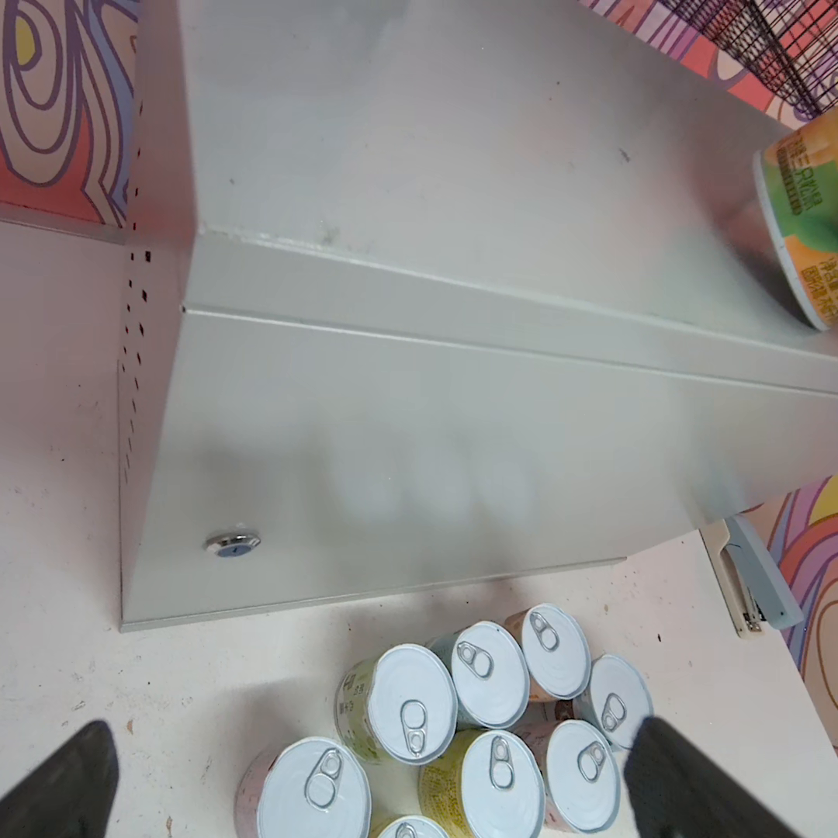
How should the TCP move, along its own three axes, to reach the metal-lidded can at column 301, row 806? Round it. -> 0.04 m to the left; 0.24 m down; 0.14 m forward
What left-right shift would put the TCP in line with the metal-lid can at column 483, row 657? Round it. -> 0.09 m to the right
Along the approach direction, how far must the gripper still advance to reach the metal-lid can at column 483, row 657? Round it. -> roughly 0.24 m
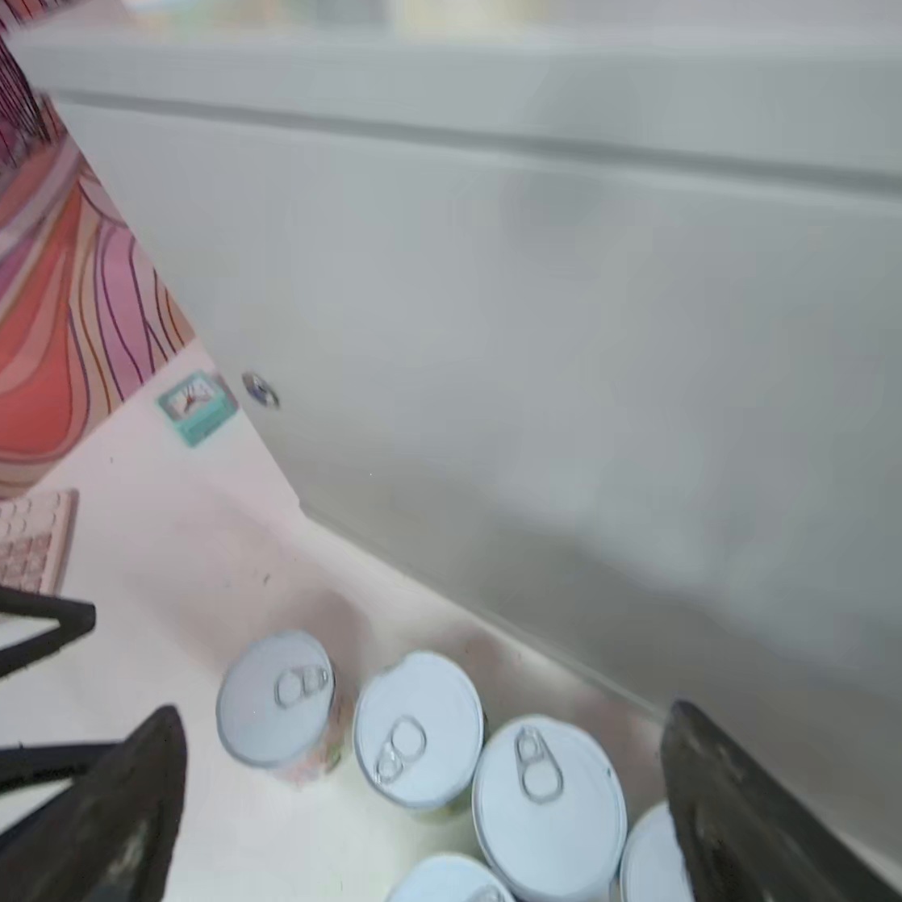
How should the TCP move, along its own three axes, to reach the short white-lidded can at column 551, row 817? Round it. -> 0.07 m to the right; 0.19 m down; 0.09 m forward
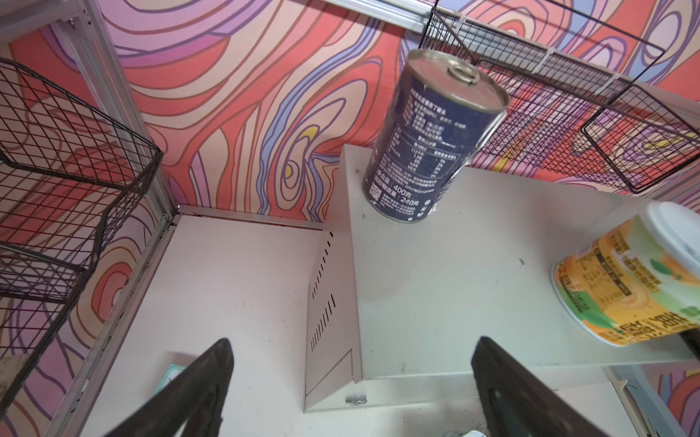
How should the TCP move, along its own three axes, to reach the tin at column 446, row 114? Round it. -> 0.06 m to the right; 0.07 m up; 0.10 m forward
